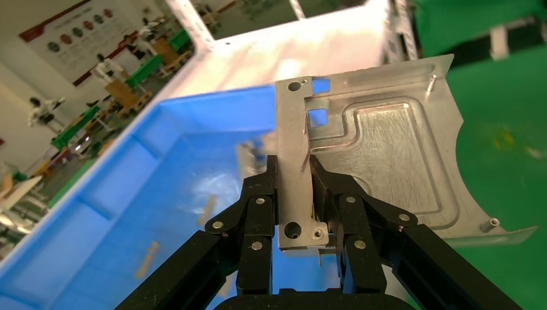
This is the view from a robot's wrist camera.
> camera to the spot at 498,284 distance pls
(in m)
The camera is 0.396 meters from the spot at 498,284.
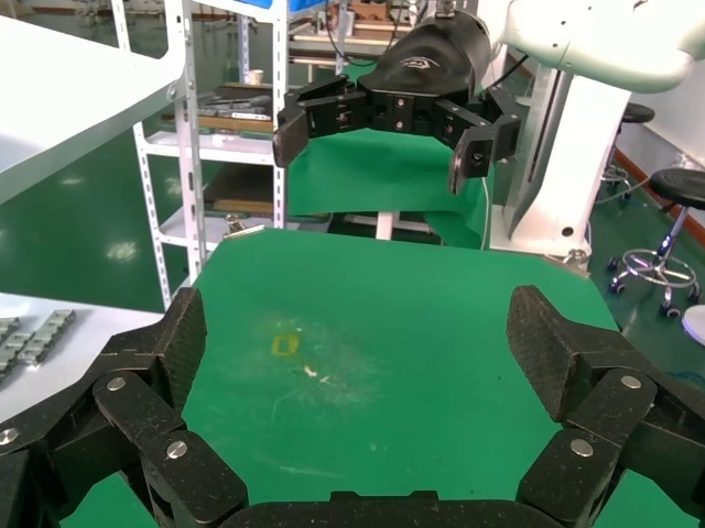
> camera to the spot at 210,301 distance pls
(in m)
The camera is 0.639 meters from the spot at 210,301.
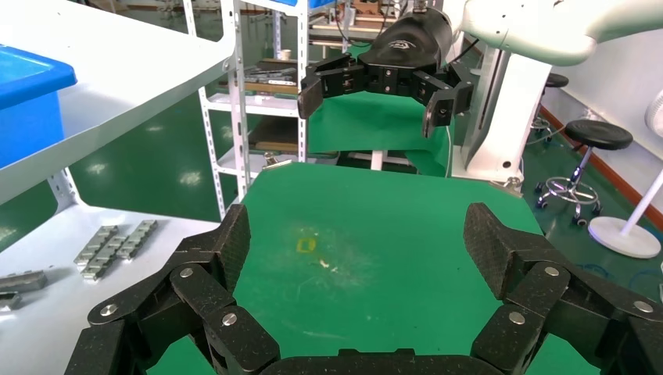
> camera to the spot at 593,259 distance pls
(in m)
The camera is 1.911 meters from the spot at 593,259.
